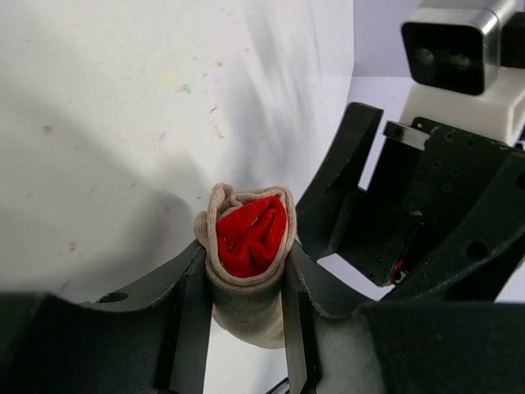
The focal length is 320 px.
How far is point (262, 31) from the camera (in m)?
0.247
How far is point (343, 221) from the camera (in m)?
0.208
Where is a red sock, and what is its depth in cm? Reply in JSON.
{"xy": [250, 234], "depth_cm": 12.6}
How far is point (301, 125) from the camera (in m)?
0.402
